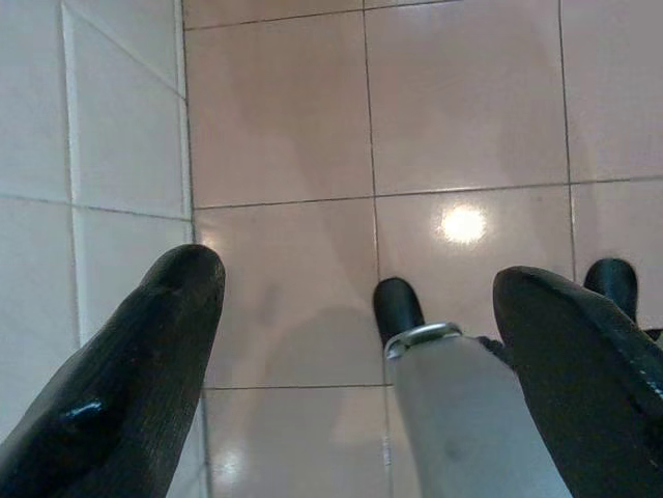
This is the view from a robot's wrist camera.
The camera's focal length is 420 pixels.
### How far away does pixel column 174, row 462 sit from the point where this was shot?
Approximately 7.9 centimeters.

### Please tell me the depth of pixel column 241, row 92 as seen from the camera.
Approximately 65.8 centimeters.

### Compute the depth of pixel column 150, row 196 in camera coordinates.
Approximately 56.2 centimeters.

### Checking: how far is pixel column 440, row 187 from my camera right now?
Approximately 62.8 centimeters.

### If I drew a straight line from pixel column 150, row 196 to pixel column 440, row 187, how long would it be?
Approximately 40.7 centimeters.

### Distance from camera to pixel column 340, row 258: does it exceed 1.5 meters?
No.

